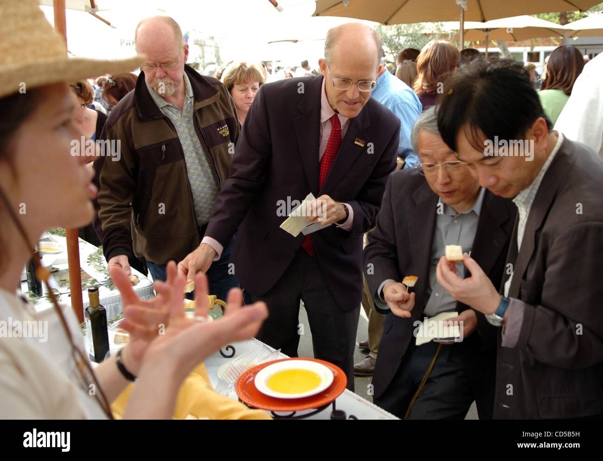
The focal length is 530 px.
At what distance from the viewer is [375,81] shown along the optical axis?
2689 millimetres

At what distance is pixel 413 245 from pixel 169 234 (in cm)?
162

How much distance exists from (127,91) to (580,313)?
4.06 m

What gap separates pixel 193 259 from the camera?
2555 millimetres

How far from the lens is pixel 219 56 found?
92.4 feet

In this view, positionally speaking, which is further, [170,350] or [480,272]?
[480,272]

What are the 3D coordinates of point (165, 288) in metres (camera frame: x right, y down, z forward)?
(-0.31, 0.13, 1.18)

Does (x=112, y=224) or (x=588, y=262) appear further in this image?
(x=112, y=224)

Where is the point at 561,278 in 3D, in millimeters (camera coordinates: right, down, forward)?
(838, 156, 1704)

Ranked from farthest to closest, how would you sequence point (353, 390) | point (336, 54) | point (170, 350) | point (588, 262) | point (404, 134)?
point (404, 134)
point (353, 390)
point (336, 54)
point (588, 262)
point (170, 350)

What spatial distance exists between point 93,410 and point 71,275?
143 centimetres

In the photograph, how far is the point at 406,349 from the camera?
2.49 meters

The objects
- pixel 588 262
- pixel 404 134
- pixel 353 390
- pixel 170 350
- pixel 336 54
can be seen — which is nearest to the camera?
pixel 170 350

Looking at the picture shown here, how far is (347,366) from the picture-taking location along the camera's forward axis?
3225 millimetres

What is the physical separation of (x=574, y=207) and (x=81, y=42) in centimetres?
720

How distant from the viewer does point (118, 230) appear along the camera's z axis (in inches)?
118

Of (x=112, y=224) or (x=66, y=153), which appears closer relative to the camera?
(x=66, y=153)

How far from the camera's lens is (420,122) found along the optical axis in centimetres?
243

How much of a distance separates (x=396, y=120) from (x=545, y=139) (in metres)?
1.36

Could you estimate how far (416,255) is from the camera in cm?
250

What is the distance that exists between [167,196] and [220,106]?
0.73 m

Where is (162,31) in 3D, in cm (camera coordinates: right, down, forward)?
(-83, -118, 313)

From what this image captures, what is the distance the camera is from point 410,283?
2410 mm
